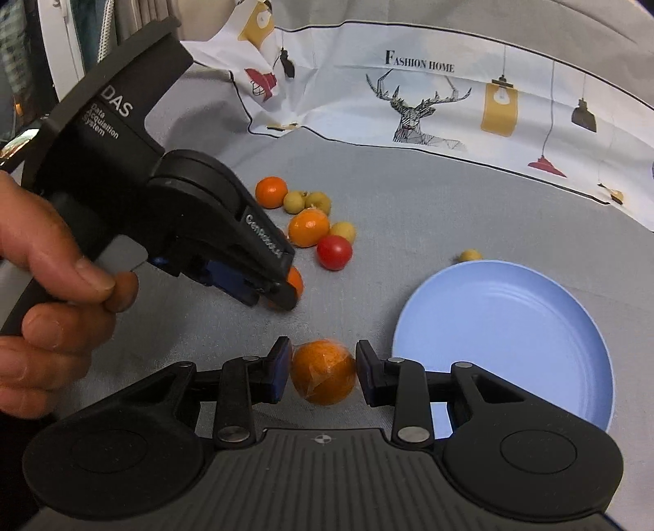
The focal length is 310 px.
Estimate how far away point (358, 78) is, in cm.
48.6
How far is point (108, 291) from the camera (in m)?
0.096
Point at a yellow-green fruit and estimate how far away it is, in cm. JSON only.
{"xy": [343, 229], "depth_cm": 29.2}
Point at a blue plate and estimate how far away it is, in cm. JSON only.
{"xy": [502, 317], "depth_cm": 23.0}
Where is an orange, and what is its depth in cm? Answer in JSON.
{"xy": [323, 369], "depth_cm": 13.4}
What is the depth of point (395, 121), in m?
0.489
